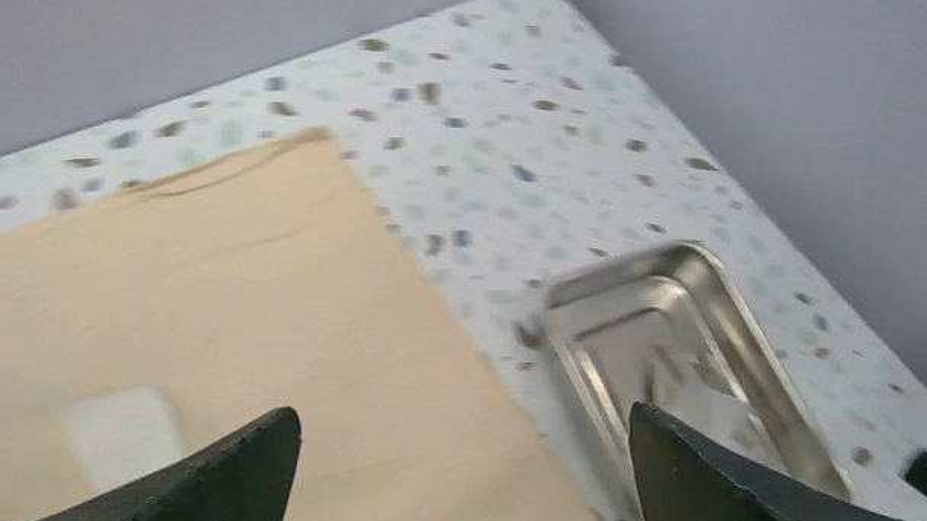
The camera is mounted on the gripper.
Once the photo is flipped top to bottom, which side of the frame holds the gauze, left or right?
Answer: left
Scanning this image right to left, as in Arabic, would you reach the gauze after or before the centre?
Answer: after
